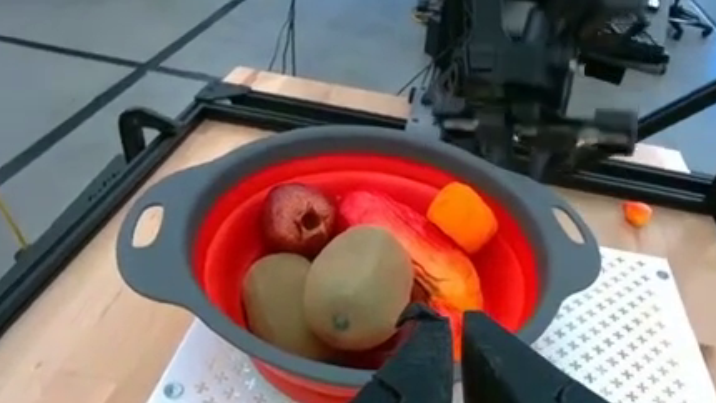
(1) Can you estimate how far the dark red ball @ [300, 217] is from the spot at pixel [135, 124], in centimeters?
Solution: It comes to 48.8 cm.
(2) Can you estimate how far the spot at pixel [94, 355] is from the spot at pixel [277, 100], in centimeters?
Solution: It comes to 44.4 cm.
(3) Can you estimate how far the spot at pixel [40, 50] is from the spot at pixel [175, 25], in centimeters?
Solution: It comes to 70.7 cm.
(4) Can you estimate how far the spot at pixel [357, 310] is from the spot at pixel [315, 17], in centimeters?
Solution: It comes to 347.7 cm.
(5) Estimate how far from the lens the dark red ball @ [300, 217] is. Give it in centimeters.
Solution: I'd say 29.6 cm.
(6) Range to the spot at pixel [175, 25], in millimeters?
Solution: 3201 mm from the camera.
